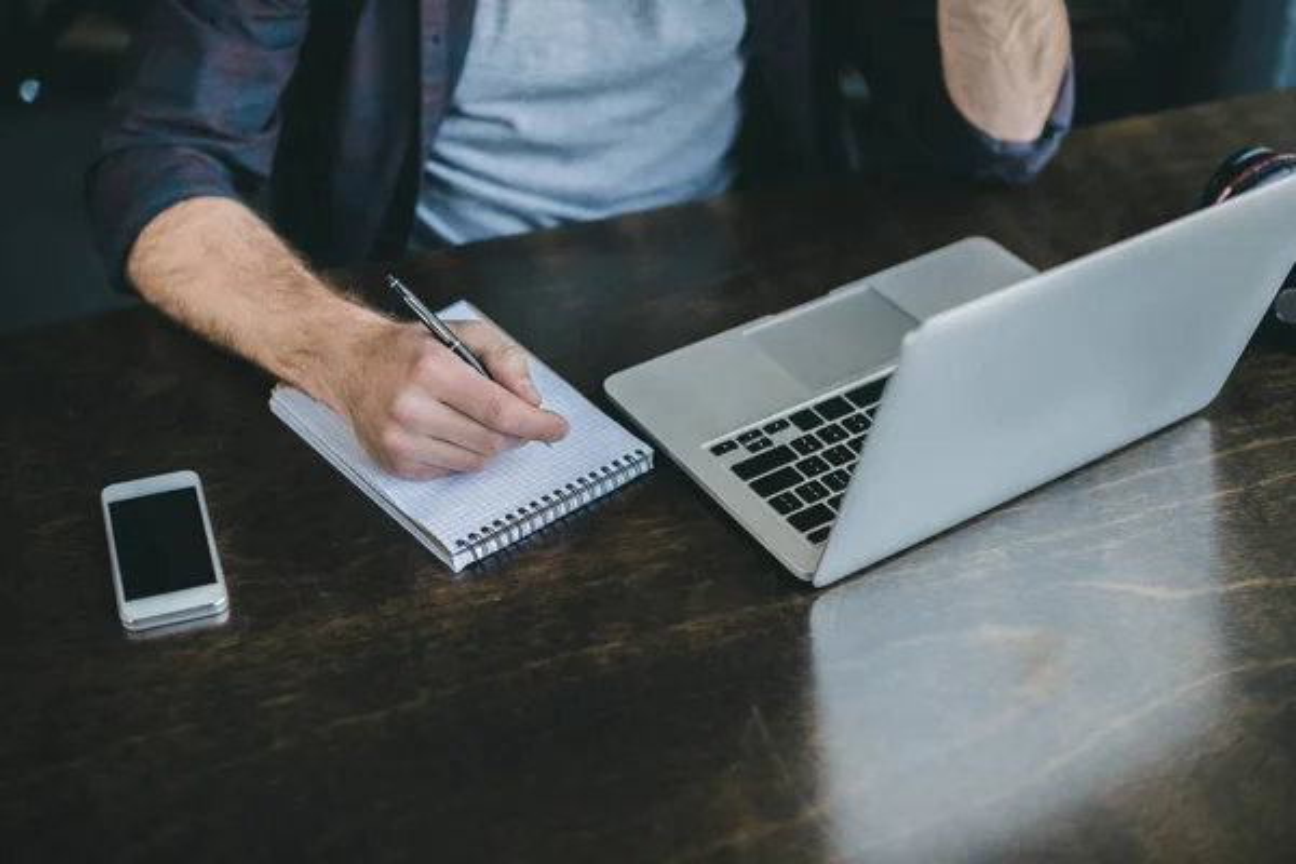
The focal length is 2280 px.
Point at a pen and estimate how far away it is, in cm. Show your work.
Position in the image: (439, 329)
Edges: (387, 275), (551, 448)
Span in pixels = √((551 - 387)² + (448 - 275)²) = 238 px
Physical span ≈ 14.1 cm
Distance from the camera = focal length × physical span / span in pixels = 2280 × 14.1 / 238 = 135.1 cm
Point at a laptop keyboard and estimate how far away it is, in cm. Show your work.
Position in the image: (804, 456)
Edges: (759, 495), (884, 385)
Span in pixels = √((884 - 759)² + (495 - 385)²) = 167 px
Physical span ≈ 9.8 cm
Distance from the camera = focal length × physical span / span in pixels = 2280 × 9.8 / 167 = 133.8 cm
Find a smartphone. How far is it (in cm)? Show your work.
Position in the image: (163, 551)
Edges: (147, 478), (176, 623)
Span in pixels = √((176 - 147)² + (623 - 478)²) = 148 px
Physical span ≈ 8.3 cm
Distance from the camera = focal length × physical span / span in pixels = 2280 × 8.3 / 148 = 127.9 cm
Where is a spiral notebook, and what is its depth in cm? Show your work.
Position in the image: (495, 487)
Edges: (271, 409), (646, 469)
Span in pixels = √((646 - 271)² + (469 - 409)²) = 380 px
Physical span ≈ 22.1 cm
Distance from the camera = focal length × physical span / span in pixels = 2280 × 22.1 / 380 = 132.6 cm
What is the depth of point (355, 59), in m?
1.65
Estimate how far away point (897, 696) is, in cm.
120.2
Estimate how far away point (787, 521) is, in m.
1.30
